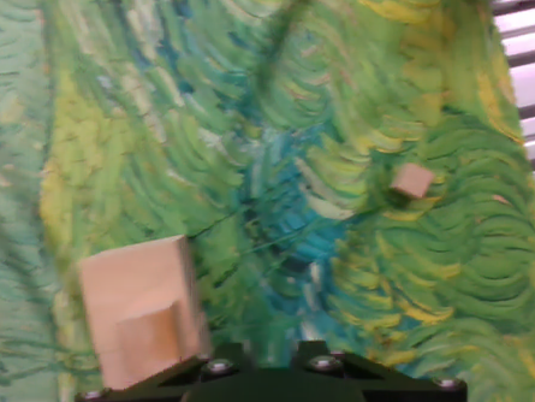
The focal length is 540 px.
**Question:** Width across the smaller block near x=412, y=181, please. I need it in centimetres.
**Answer:** 2.4 centimeters

